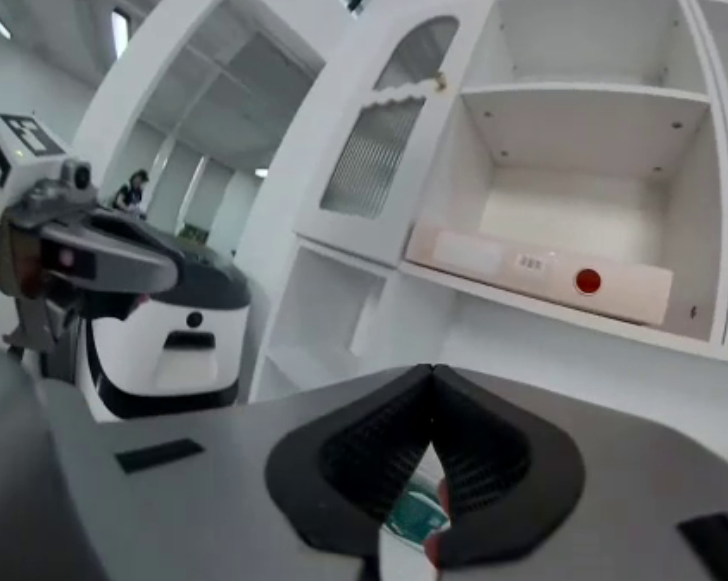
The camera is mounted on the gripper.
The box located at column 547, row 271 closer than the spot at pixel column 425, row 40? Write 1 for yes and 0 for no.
1

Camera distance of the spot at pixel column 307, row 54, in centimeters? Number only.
132

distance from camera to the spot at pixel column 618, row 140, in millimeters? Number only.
237

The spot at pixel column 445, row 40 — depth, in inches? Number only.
15

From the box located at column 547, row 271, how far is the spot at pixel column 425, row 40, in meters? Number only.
0.57

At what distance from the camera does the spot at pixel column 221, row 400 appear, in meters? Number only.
0.99

